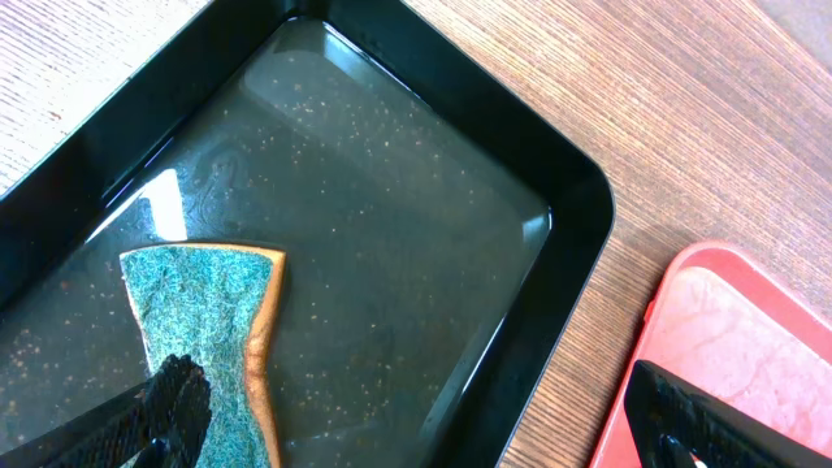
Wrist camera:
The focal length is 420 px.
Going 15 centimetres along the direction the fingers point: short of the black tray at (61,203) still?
no
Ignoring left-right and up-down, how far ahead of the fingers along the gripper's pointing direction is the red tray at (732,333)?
0.134 metres
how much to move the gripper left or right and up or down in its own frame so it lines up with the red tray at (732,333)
right by 0.195 metres / down by 0.095 metres
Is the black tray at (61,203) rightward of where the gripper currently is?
no
